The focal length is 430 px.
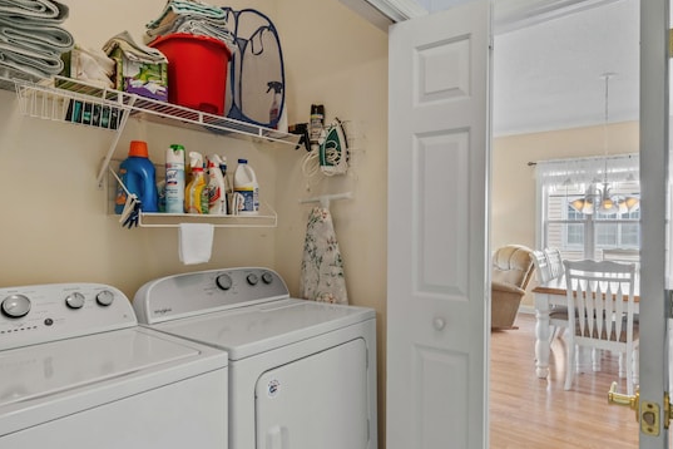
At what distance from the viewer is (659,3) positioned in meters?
0.85

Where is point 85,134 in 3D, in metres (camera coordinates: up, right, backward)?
(0.32, -0.90, -1.61)

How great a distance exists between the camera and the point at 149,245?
179cm

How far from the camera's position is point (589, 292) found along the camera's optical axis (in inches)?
126

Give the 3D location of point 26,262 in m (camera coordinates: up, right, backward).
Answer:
(-0.13, -1.01, -1.45)

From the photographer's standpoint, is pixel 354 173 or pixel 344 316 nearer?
pixel 344 316

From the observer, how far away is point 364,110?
1.93 m

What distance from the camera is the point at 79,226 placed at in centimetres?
158

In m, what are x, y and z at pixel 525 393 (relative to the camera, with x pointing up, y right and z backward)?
(-1.25, 1.41, -3.15)

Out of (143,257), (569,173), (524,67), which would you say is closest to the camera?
(143,257)

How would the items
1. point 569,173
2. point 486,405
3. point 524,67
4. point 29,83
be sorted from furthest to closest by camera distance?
point 569,173
point 524,67
point 486,405
point 29,83

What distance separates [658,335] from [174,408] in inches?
43.3

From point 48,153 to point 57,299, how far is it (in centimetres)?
51

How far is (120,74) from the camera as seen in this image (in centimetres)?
145

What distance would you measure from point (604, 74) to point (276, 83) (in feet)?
11.1

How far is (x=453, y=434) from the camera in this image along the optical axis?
61.0 inches

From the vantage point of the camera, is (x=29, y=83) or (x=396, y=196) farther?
(x=396, y=196)

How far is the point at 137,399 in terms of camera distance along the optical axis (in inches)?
39.8

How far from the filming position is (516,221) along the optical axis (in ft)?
21.3

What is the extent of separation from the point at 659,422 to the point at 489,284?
0.73 meters

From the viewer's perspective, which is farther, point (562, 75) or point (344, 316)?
point (562, 75)

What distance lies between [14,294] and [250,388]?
74 centimetres

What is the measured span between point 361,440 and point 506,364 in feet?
8.65
